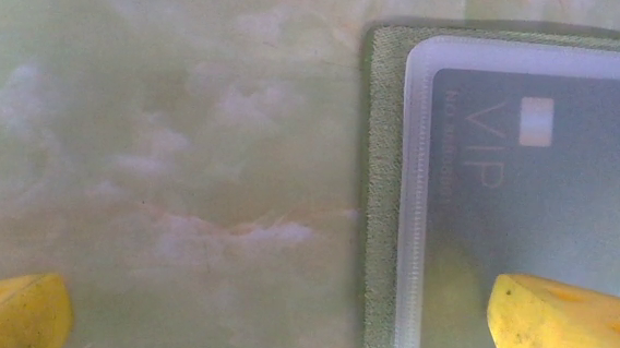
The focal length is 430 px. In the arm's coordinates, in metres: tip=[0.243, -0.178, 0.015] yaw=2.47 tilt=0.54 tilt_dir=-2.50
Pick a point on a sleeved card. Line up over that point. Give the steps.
Sleeved card: pixel (533, 201)
Where the gripper would land: (272, 263)
Gap right in the picture ≈ 0.065 m
Gap up in the picture ≈ 0.015 m
Picture right, in the arm's axes = (cos(yaw), sin(yaw)) = (cos(2.47), sin(2.47)) = (-0.783, 0.622)
Picture up, in the arm's axes = (-sin(yaw), cos(yaw)) = (-0.622, -0.783)
Move = gap right × picture right + gap up × picture up = 0.065 × (-0.783, 0.622) + 0.015 × (-0.622, -0.783) = (-0.060, 0.029) m
Goal = tip + move = (0.243, -0.178) + (-0.060, 0.029) = (0.183, -0.149) m
Length of the move = √((-0.060)² + 0.029²) = 0.067 m
Lined up to begin with (within 0.02 m)? 0.067 ≥ 0.02, so no
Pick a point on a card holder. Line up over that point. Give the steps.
Card holder: pixel (382, 201)
Where the gripper would land: (272, 263)
Gap right in the picture ≈ 0.027 m
Gap up in the picture ≈ 0.015 m
Picture right, in the arm's axes = (cos(yaw), sin(yaw)) = (cos(2.47), sin(2.47)) = (-0.783, 0.622)
Picture up, in the arm's axes = (-sin(yaw), cos(yaw)) = (-0.622, -0.783)
Move = gap right × picture right + gap up × picture up = 0.027 × (-0.783, 0.622) + 0.015 × (-0.622, -0.783) = (-0.030, 0.005) m
Goal = tip + move = (0.243, -0.178) + (-0.030, 0.005) = (0.213, -0.173) m
Length of the move = √((-0.030)² + 0.005²) = 0.030 m
Lined up to begin with (within 0.02 m)? 0.030 ≥ 0.02, so no
